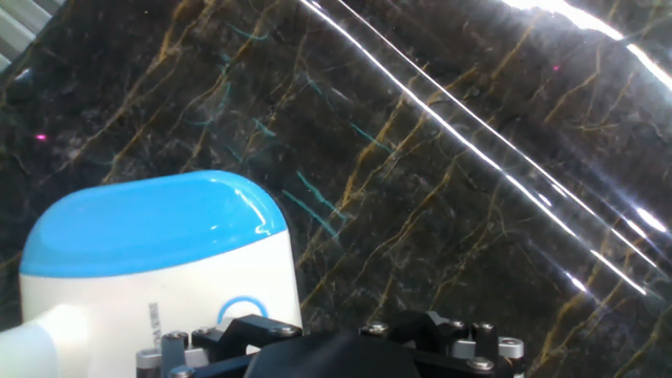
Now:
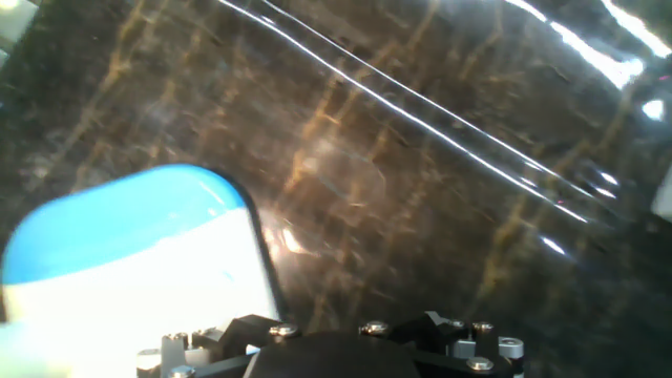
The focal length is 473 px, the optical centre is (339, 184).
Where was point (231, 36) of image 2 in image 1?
[295, 33]
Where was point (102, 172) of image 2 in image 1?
[137, 163]
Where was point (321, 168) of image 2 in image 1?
[374, 198]
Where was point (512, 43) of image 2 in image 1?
[610, 89]
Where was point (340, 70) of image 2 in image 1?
[410, 91]
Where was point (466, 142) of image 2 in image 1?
[541, 195]
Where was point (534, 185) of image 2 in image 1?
[611, 258]
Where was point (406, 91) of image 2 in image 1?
[481, 126]
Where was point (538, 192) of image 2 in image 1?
[613, 266]
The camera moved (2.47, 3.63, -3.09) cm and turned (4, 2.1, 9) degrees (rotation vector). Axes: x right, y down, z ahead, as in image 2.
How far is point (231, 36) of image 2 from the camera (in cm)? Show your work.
In image 1: (295, 33)
Lens distortion: small
With the camera's turn undone = (295, 33) rotated by (-4, -2.1, -9) degrees = (258, 78)
Shift in y = 78 - 36 = 42 px
Pixels from centre = 78 - 184 = -106 px
Depth = (focal length * move down - pixels from centre * move ahead) / shift = (473 * 3.63 - (-106) * (-3.09)) / 42 = (1716.99 - 327.54) / 42 = 1389.45 / 42 = 33.1 cm
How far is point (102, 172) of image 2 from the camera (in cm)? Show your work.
In image 1: (137, 163)
Lens distortion: small
With the camera's turn undone = (137, 163) rotated by (-4, -2.1, -9) degrees = (118, 230)
Shift in y = 230 - 172 = 58 px
Pixels from centre = 230 - 184 = 46 px
Depth = (focal length * move down - pixels from centre * move ahead) / shift = (473 * 3.63 - 46 * (-3.09)) / 58 = (1716.99 - (-142.14)) / 58 = 1859.13 / 58 = 32.1 cm
